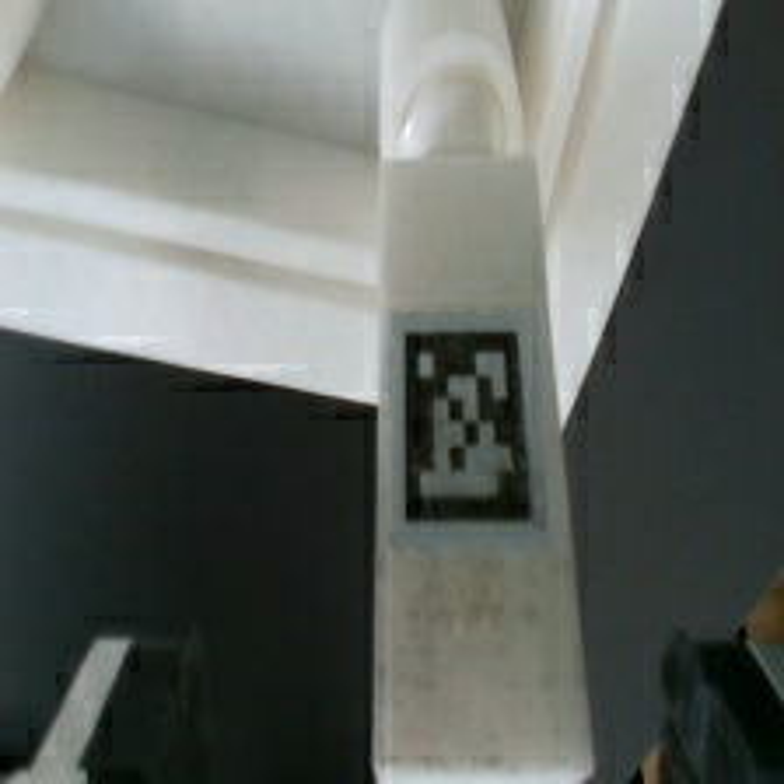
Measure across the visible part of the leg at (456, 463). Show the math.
Actual size ≈ 3.0 cm
Opposite edges: (379, 463), (561, 463)
Apparent size = 561 - 379 = 182 px
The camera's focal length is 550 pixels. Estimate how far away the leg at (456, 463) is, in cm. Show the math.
Depth = focal length × actual size / apparent size = 550 × 3.0 / 182 = 9.1 cm
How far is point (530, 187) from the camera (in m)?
0.106
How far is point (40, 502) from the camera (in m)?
0.220
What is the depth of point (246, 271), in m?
0.140
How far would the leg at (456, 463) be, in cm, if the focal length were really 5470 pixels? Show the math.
Depth = focal length × actual size / apparent size = 5470 × 3.0 / 182 = 90.2 cm
